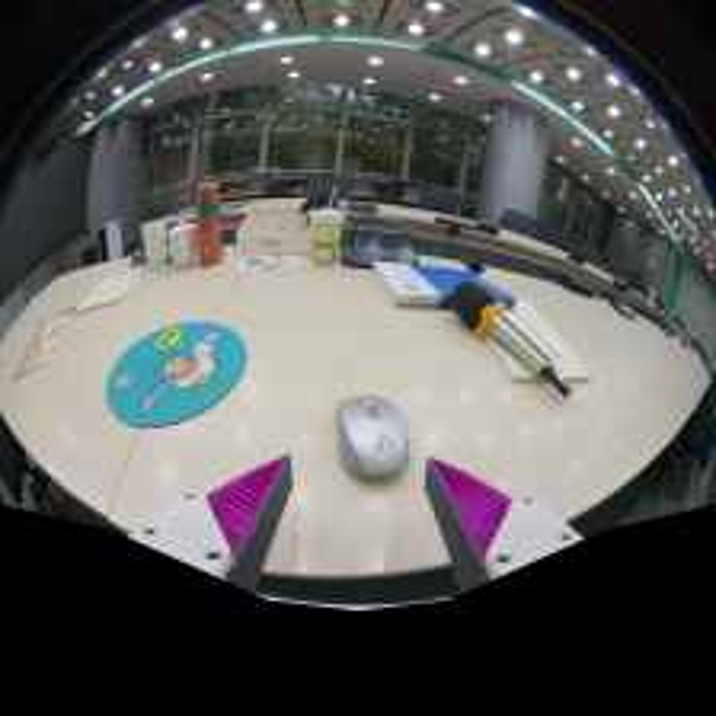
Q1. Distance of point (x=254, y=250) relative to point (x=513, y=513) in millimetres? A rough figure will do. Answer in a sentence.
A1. In the real scene, point (x=513, y=513) and point (x=254, y=250) are separated by 805 mm, point to point.

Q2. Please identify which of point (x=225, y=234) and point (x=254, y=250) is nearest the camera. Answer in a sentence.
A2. Weighing point (x=225, y=234) against point (x=254, y=250) for camera distance, the nearer is point (x=254, y=250).

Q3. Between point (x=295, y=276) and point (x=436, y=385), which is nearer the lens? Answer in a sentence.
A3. Between point (x=436, y=385) and point (x=295, y=276), the one more in the foreground is point (x=436, y=385).

